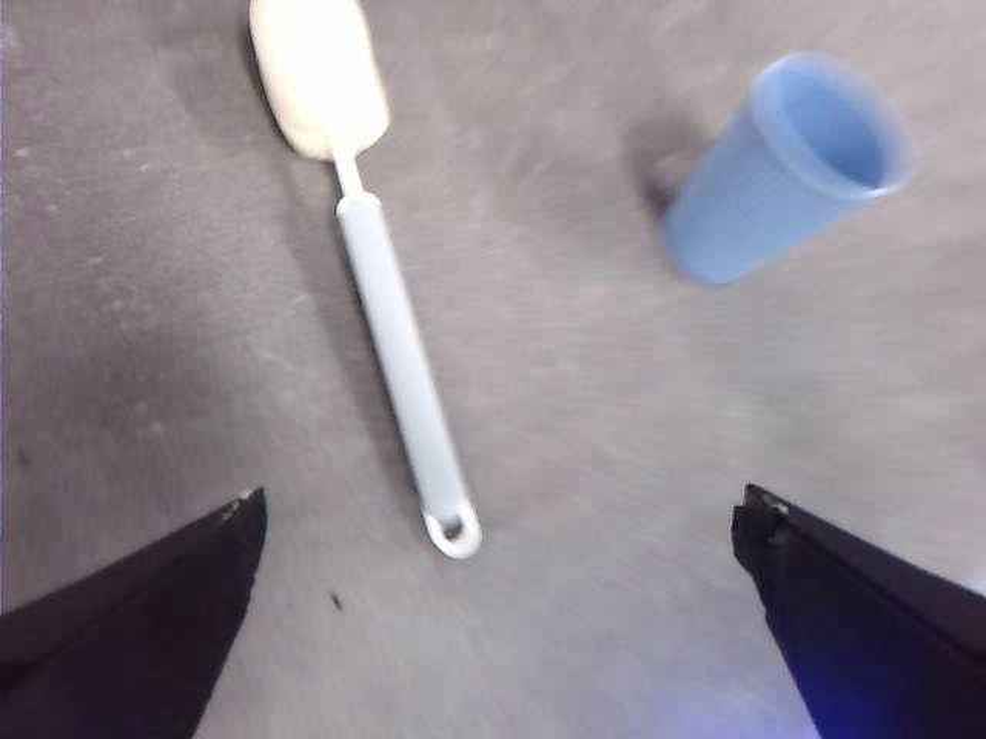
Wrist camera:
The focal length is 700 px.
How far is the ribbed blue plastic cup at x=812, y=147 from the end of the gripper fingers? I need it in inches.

approx. 12.7 in

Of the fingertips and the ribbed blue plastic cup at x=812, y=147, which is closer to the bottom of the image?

the fingertips

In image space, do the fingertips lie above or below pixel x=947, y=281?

below

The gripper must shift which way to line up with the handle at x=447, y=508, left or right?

left

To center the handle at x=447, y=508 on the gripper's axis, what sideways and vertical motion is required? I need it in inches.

1.0 in left and 3.4 in down

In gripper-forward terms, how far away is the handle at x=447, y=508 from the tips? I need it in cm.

approx. 14.2 cm

